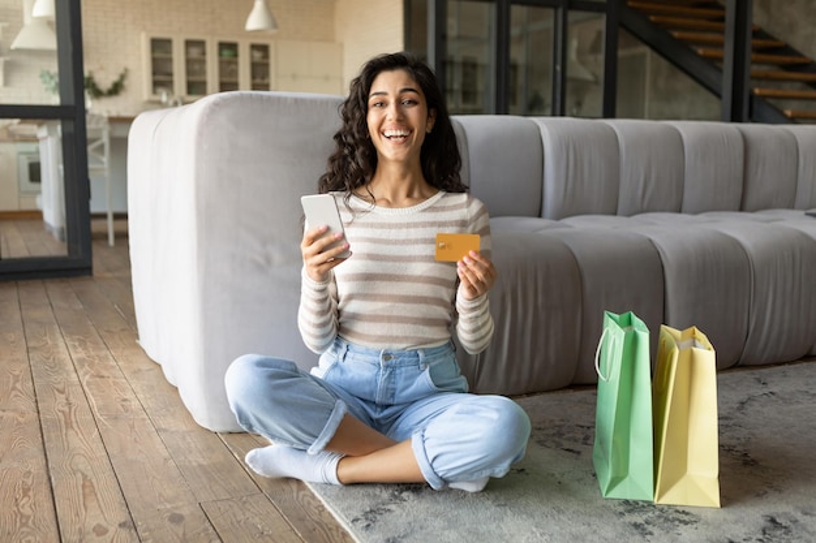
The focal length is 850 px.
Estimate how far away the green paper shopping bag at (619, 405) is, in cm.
146.2
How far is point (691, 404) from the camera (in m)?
1.45
